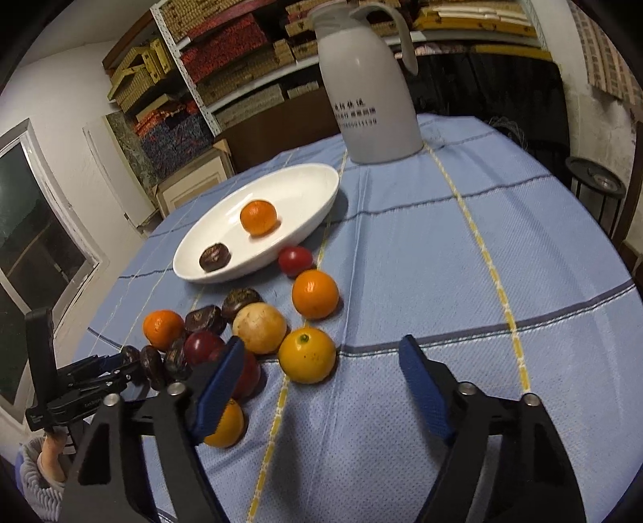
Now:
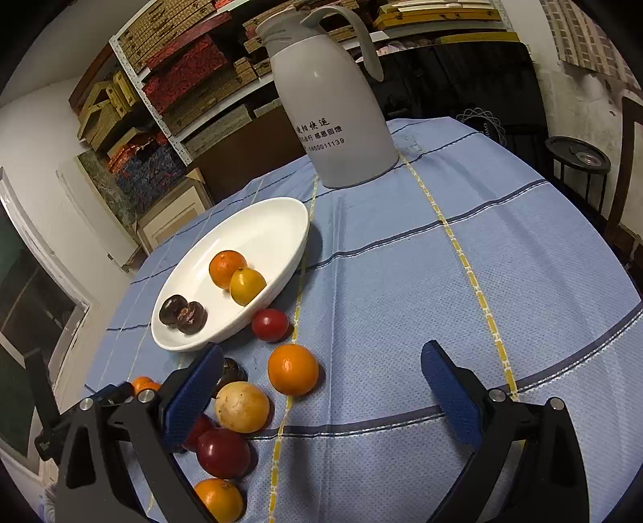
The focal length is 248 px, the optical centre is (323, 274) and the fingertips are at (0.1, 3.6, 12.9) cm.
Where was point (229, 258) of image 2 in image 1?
[262, 205]
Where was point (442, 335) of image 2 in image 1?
[450, 279]
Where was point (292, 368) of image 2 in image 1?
[315, 288]
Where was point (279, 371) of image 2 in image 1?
[303, 291]
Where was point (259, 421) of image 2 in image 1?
[275, 339]
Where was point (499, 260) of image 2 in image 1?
[504, 229]
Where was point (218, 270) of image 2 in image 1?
[249, 214]
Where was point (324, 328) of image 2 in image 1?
[345, 268]
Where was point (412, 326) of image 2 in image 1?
[424, 271]
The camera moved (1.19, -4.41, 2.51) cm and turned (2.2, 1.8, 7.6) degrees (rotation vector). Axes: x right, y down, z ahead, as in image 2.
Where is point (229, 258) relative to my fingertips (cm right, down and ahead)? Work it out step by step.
Match in image 1: (262, 205)
Lens distortion: too large to triangulate
Depth by eye ~ 26.7 cm
Right of the camera ~ -10.6 cm
Down from the camera ~ -1.8 cm
Offset = (right, down, depth) - fingertips = (-10.6, -1.8, 26.7) - (0.1, 3.6, 12.9) = (-10.7, -5.4, 13.8) cm
Between the fingers? no
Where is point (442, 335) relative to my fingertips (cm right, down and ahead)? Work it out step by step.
Match in image 1: (450, 279)
Lens distortion: too large to triangulate
Depth by eye ~ 15.1 cm
Right of the camera ~ 8.1 cm
Down from the camera ~ 4.2 cm
Offset = (right, down, depth) - fingertips = (8.1, 4.2, 15.1) - (0.1, 3.6, 12.9) = (8.0, 0.6, 2.2) cm
Between the fingers? no
